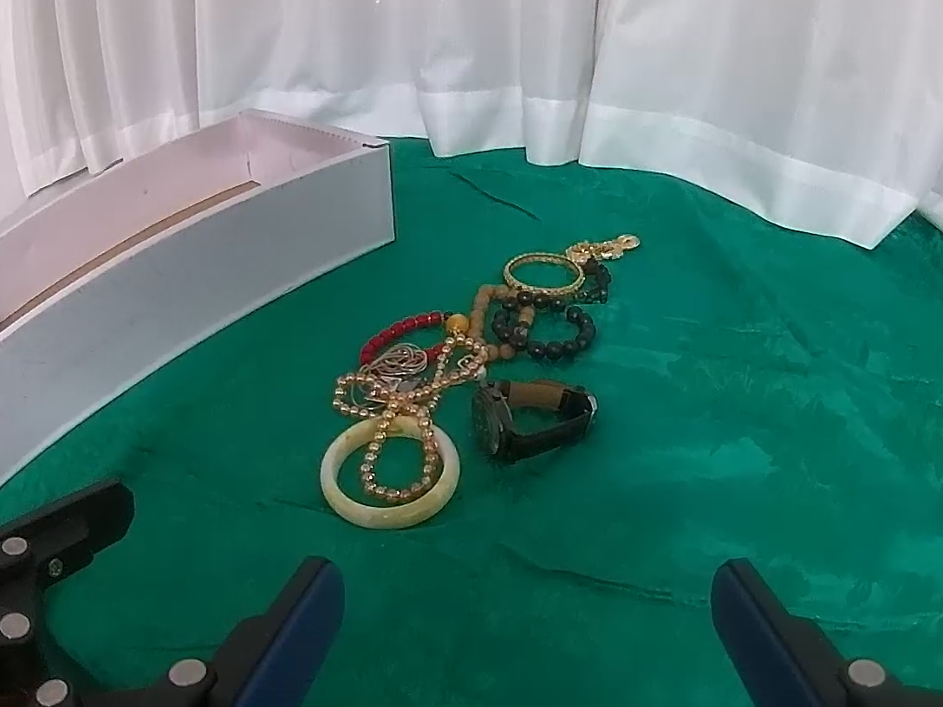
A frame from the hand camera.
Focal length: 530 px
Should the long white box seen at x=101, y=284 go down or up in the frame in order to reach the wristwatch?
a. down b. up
a
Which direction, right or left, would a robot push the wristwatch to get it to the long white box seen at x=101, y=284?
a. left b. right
a
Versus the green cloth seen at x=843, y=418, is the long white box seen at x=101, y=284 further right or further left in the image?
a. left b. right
a
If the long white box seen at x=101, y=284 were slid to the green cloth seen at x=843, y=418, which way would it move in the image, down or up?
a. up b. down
b
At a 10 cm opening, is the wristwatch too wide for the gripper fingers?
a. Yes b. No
b
